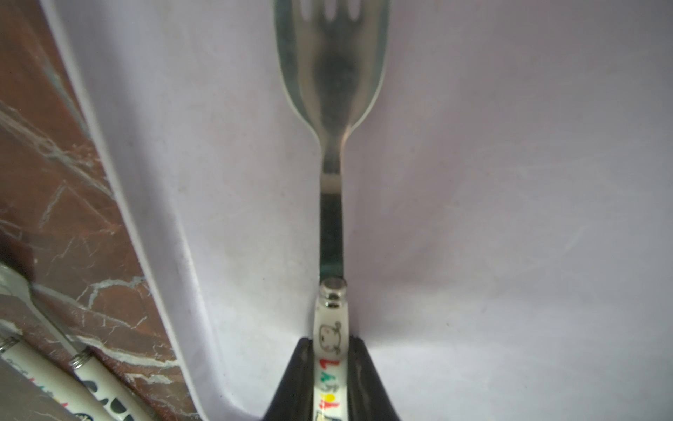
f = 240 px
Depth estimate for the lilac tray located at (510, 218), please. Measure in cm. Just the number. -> 6.8
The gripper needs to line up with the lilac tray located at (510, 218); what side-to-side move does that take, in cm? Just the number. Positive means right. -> +5.1
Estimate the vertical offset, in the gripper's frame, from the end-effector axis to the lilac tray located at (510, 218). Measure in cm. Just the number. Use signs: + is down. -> -5.6
